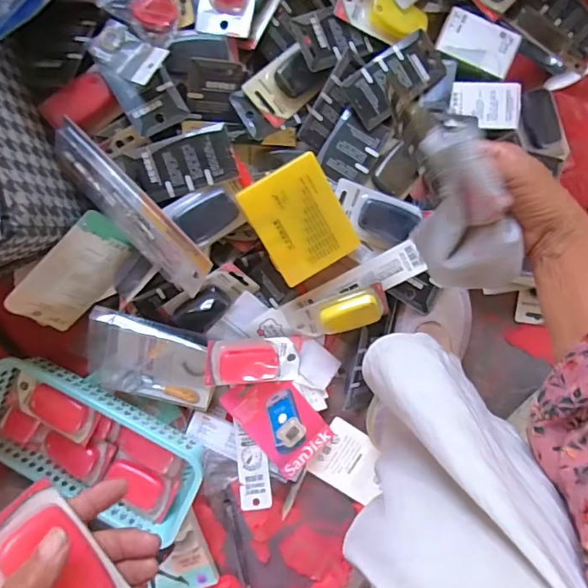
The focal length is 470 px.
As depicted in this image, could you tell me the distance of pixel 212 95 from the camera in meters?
0.490

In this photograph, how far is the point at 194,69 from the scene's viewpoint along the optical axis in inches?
18.40

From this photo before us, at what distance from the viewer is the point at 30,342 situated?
584mm

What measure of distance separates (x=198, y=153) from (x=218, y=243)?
10.2cm

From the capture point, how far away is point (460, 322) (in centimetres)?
54.0

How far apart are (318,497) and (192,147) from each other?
447 millimetres

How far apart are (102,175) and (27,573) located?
351 mm

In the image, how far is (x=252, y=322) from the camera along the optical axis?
537 millimetres

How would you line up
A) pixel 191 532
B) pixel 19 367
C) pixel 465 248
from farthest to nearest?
pixel 191 532 > pixel 19 367 > pixel 465 248

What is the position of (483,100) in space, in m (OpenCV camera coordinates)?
(0.209, -0.213, 0.505)

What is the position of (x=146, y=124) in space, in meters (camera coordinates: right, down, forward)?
(-0.149, -0.171, 0.468)

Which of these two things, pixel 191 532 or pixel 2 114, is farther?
pixel 191 532

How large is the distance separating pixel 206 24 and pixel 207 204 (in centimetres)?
18.8

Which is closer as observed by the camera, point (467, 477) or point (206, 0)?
point (467, 477)

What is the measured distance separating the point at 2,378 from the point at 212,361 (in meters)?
0.252

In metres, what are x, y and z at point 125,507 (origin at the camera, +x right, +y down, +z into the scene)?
(-0.194, 0.247, 0.557)

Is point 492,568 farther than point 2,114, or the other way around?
point 2,114

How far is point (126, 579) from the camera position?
0.284 meters

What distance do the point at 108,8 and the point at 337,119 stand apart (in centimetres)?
25.2

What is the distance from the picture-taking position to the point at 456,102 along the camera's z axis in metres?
0.508

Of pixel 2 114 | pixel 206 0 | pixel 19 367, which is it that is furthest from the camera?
pixel 19 367

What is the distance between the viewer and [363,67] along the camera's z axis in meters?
0.488

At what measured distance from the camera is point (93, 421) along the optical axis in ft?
1.796
